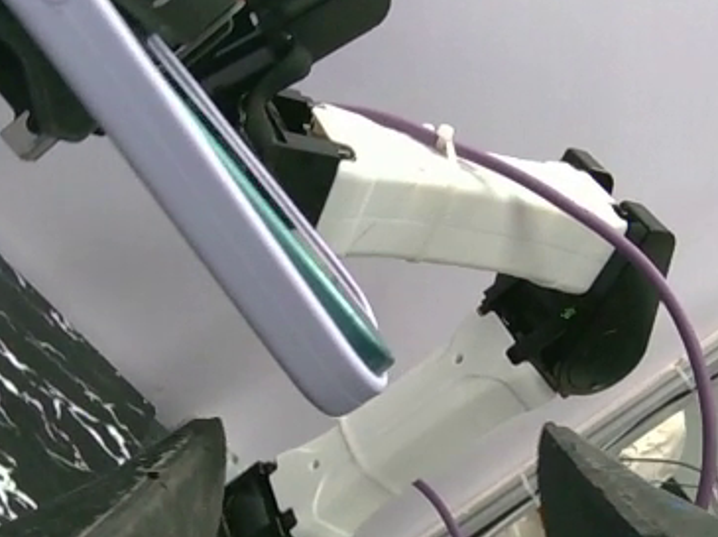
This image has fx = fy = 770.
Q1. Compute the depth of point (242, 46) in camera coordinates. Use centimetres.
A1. 31

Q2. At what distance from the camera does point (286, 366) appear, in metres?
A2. 0.13

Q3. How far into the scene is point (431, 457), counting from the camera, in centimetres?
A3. 50

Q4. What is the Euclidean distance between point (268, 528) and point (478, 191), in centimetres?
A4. 27

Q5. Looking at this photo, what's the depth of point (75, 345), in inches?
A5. 29

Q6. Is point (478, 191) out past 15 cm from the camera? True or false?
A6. True.

